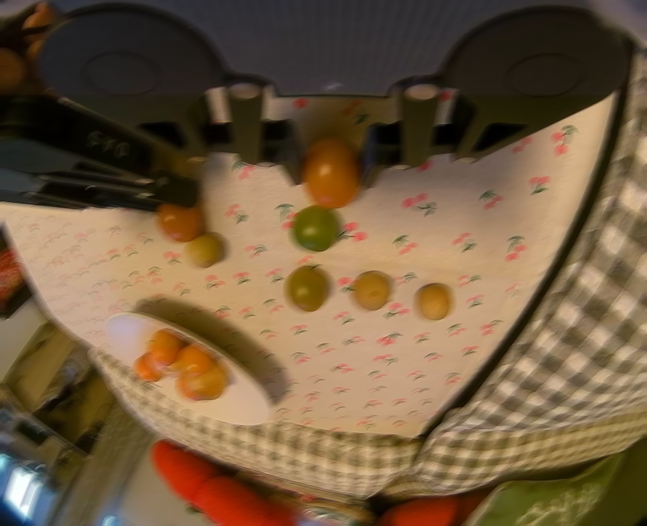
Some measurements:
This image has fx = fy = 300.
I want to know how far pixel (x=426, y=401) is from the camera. 29.1 centimeters
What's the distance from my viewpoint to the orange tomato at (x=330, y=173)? 13.6 centimeters
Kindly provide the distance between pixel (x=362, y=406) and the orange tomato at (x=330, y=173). 28.1 centimeters
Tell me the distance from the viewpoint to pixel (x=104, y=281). 28.5 centimeters
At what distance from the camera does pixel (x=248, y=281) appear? 23.1 centimeters
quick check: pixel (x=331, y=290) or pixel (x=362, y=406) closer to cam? pixel (x=331, y=290)
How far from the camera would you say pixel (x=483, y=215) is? 16.5 centimeters
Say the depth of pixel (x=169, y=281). 25.1 centimeters
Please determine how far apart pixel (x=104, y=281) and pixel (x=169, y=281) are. 12.8 centimeters
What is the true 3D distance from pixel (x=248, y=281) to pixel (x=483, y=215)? 17.6 centimeters
